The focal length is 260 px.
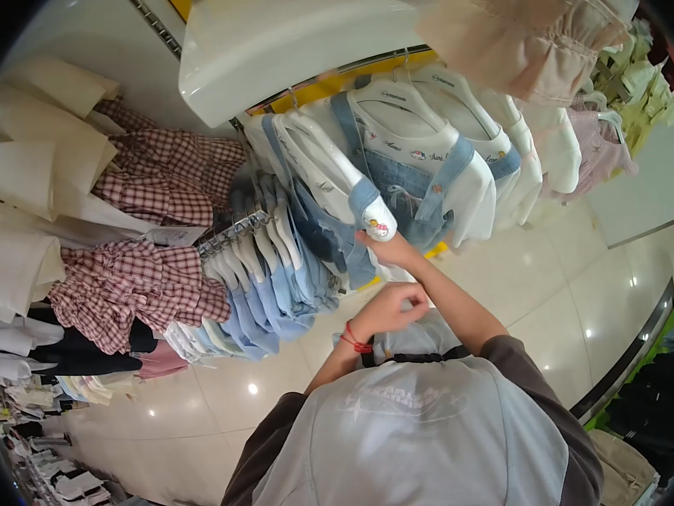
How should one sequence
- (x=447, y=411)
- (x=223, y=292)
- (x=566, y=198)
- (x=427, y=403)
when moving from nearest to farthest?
(x=447, y=411)
(x=427, y=403)
(x=223, y=292)
(x=566, y=198)

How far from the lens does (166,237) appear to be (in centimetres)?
35.4

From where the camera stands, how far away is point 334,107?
0.36 metres

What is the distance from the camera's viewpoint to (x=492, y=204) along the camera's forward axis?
14.83 inches

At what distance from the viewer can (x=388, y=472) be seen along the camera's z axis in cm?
15.4

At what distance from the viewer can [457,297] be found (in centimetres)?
34.4

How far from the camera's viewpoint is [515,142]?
323 millimetres

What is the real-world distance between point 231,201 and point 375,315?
0.48 m

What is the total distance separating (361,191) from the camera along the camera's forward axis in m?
0.33

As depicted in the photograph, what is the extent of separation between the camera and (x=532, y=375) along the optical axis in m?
0.21

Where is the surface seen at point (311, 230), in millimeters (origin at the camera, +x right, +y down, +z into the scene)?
(-71, -61, 718)

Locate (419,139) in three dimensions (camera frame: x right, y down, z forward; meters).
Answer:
(0.123, -0.173, 0.354)

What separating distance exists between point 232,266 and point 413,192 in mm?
399

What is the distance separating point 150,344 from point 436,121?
103.1 cm

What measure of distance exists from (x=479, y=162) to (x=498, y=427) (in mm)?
329

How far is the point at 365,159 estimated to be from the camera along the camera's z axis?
0.45 m

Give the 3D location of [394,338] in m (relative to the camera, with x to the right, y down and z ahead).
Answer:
(0.101, 0.149, 0.432)

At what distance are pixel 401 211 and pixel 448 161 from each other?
231mm

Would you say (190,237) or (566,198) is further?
(566,198)

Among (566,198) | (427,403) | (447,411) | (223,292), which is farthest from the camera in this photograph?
(566,198)

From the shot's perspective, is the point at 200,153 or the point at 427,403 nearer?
the point at 427,403

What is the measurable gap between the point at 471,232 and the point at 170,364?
4.682 ft
